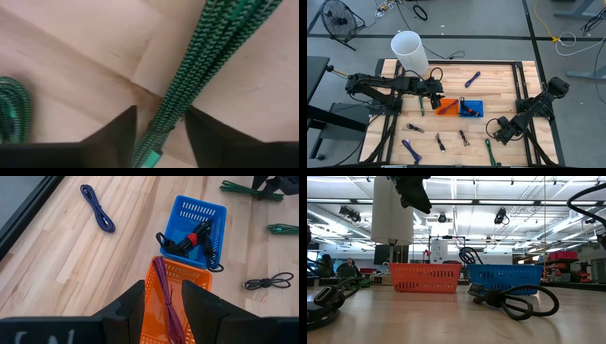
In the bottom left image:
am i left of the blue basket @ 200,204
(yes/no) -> yes
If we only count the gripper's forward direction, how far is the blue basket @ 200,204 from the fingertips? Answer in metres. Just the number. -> 0.271
